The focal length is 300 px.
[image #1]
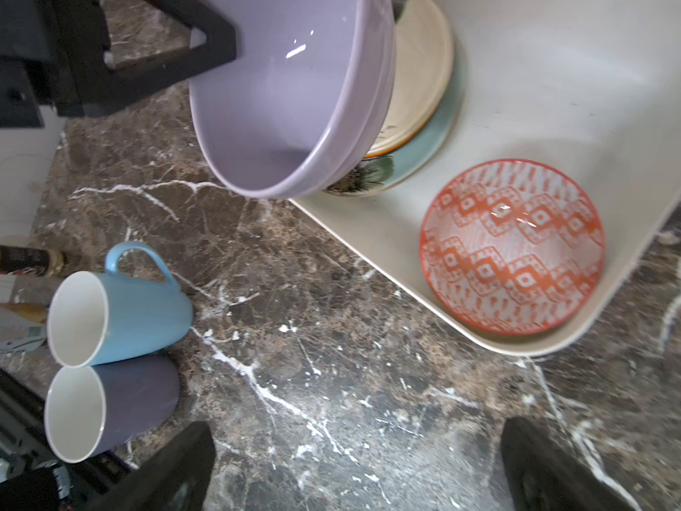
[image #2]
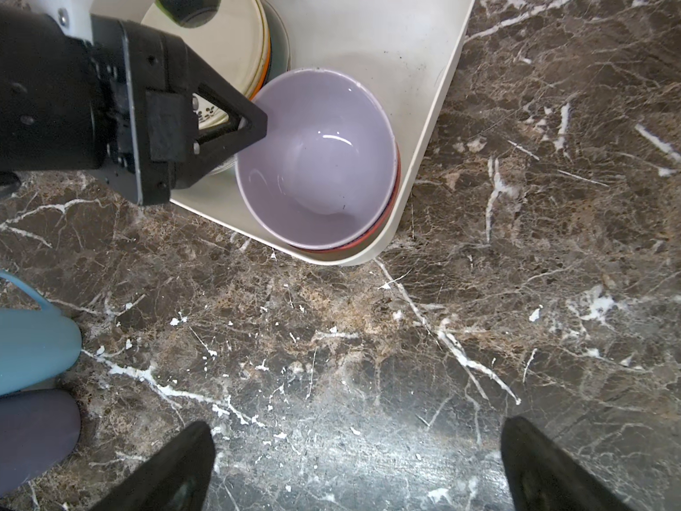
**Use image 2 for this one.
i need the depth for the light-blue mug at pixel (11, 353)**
About 28.0cm.

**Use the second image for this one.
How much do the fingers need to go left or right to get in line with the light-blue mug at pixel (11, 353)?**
Maybe 32.2cm to the left.

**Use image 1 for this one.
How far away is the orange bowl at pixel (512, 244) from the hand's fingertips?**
About 21.8cm from the orange bowl at pixel (512, 244).

